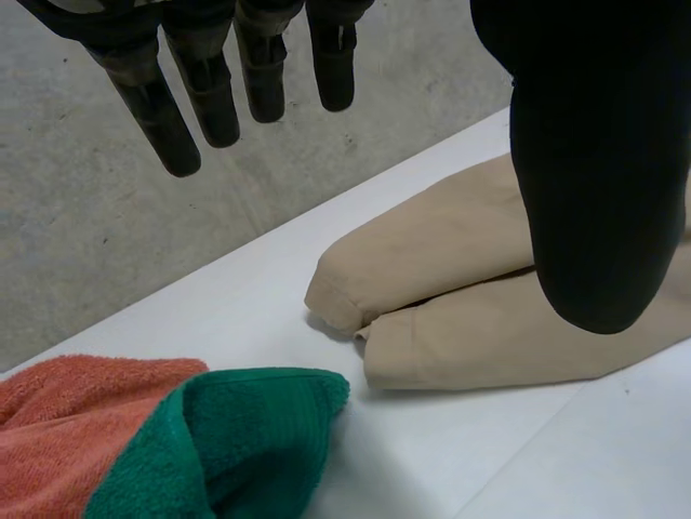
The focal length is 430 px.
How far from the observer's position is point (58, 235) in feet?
1.859

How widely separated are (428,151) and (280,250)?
36.7 cm

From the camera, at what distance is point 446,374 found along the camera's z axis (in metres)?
0.284

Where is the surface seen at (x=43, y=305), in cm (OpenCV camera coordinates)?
(-41.3, 6.3, 57.6)

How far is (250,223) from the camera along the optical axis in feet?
2.283

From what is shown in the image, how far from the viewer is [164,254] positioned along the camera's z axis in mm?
639

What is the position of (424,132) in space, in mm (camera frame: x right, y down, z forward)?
(155, -249, 833)

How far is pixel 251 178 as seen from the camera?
0.680 m

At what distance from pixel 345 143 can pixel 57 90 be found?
423mm

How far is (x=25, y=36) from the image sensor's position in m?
0.500

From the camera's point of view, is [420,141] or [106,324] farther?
[420,141]

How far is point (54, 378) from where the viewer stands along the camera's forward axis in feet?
0.874

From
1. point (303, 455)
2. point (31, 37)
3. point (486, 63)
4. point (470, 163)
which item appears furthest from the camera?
point (486, 63)

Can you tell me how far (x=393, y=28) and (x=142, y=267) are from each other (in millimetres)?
579

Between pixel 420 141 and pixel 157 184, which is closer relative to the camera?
pixel 157 184

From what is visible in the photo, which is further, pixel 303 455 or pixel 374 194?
pixel 374 194

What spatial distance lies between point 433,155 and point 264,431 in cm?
66.2

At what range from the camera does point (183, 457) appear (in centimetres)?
18.8

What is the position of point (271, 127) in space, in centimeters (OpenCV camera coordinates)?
(-11.7, -21.1, 67.6)

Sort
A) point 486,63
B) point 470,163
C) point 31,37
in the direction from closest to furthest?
point 31,37
point 470,163
point 486,63

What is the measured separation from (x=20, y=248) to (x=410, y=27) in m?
0.706

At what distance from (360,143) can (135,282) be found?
0.439m

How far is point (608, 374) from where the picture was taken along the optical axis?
0.263 m
